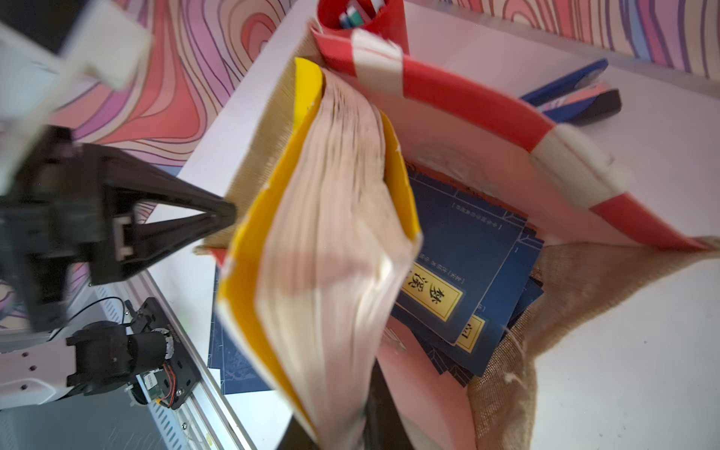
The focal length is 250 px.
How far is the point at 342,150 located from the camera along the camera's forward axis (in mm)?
97

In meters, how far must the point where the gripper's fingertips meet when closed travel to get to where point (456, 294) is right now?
0.164

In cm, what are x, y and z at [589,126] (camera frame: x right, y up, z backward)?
(31.6, 11.9, -32.9)

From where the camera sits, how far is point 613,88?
0.330 meters

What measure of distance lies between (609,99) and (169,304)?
75.8cm

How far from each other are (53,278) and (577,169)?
262mm

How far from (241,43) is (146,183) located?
58.6cm

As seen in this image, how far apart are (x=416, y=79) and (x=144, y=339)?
0.549 metres

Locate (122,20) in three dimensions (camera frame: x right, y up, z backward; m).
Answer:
(-0.102, 0.086, -0.114)

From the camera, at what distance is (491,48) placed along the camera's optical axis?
396 mm

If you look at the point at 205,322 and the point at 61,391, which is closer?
the point at 61,391

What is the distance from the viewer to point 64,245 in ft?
0.400

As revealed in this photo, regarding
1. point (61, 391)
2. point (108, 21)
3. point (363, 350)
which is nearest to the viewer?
point (363, 350)

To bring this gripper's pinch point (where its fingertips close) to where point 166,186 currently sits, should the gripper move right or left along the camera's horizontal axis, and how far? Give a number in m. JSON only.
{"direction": "left", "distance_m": 0.114}

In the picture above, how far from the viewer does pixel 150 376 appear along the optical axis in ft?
1.510

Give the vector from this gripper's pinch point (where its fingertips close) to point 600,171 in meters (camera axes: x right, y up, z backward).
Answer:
(0.117, 0.073, -0.021)

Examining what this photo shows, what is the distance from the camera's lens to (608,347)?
0.277 m

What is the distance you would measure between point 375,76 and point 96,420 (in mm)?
758

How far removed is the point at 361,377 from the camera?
7.1 centimetres

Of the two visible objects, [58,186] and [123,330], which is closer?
[58,186]

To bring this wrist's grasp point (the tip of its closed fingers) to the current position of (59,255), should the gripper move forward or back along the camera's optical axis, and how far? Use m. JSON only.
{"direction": "forward", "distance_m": 0.027}

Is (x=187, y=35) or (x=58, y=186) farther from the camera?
(x=187, y=35)

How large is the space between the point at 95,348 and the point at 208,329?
0.146m

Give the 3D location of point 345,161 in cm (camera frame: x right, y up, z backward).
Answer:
(-0.1, 2.2, -9.4)

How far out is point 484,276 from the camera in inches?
8.77

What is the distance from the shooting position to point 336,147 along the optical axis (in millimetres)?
96

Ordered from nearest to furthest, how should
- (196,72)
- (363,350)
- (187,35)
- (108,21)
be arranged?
(363,350), (108,21), (187,35), (196,72)
